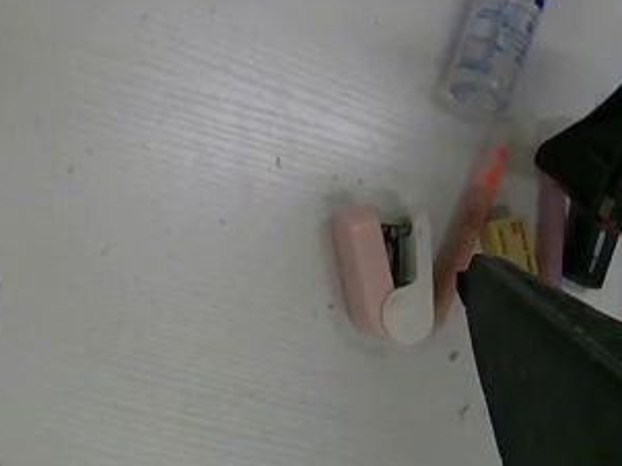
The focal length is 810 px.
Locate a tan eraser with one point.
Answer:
(511, 238)

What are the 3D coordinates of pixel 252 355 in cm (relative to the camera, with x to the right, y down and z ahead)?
(-2.7, 5.6, 37.2)

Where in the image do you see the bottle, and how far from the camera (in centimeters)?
(497, 19), 40.9 centimeters

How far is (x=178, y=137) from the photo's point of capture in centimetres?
36.7

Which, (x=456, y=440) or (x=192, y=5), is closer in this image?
(x=192, y=5)

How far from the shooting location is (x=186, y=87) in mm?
370

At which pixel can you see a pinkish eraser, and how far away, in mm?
[363, 269], 372 mm

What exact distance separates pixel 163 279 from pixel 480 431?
177 mm

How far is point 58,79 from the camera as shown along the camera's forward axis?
0.35m

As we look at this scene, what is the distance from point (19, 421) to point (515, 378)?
0.26 m

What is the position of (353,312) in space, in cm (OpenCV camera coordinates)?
(1.9, 3.7, 38.6)

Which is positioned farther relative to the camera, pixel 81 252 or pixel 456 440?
pixel 456 440

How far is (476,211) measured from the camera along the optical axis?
16.48 inches

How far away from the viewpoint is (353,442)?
1.271ft

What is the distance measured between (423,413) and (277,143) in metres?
0.15

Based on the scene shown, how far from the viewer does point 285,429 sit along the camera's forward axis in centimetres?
37.5

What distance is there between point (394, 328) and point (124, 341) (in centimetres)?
12.1

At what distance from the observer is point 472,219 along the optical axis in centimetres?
41.7

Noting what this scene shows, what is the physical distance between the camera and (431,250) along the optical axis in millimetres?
411

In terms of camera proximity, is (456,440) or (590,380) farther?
(456,440)

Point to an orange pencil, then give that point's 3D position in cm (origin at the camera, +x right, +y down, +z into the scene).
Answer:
[474, 219], at (8.3, -0.7, 41.7)
